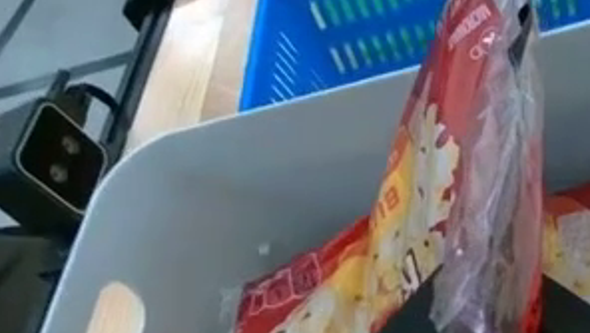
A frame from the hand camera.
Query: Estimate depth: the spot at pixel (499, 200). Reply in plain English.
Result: The camera's distance to the spot at pixel (499, 200) comes out to 7.7 centimetres.
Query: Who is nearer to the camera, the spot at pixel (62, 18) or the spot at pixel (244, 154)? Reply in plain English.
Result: Between the spot at pixel (62, 18) and the spot at pixel (244, 154), the lens is nearest to the spot at pixel (244, 154).
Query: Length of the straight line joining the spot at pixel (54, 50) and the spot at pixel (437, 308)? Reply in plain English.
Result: The distance from the spot at pixel (54, 50) to the spot at pixel (437, 308) is 260.7 centimetres.
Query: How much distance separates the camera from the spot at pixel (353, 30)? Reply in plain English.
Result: Along the camera's viewing axis, the spot at pixel (353, 30) is 30.6 centimetres out.
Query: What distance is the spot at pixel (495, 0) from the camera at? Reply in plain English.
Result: Relative to the camera, the spot at pixel (495, 0) sits at a depth of 9.1 centimetres.
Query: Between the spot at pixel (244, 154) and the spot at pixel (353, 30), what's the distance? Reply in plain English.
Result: As the crow flies, the spot at pixel (244, 154) to the spot at pixel (353, 30) is 11.8 centimetres.
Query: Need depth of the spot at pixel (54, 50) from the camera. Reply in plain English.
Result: From where the picture was taken, the spot at pixel (54, 50) is about 250.3 centimetres away.
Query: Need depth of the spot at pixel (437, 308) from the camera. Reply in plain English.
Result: The spot at pixel (437, 308) lies at roughly 7.6 centimetres from the camera.
